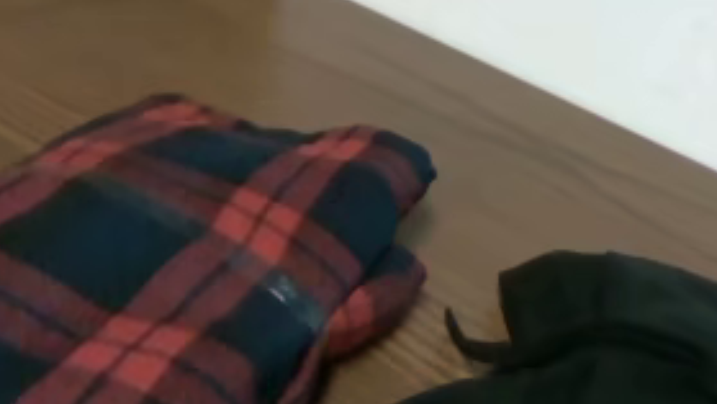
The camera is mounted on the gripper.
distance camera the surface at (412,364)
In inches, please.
approx. 14.1 in

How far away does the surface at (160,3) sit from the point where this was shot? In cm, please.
approx. 64.7 cm

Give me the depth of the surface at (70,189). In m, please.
approx. 0.321 m

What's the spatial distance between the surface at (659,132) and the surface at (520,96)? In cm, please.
approx. 11.0 cm

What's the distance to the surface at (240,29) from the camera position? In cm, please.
approx. 63.5 cm

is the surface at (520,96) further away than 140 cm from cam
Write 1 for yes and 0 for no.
0

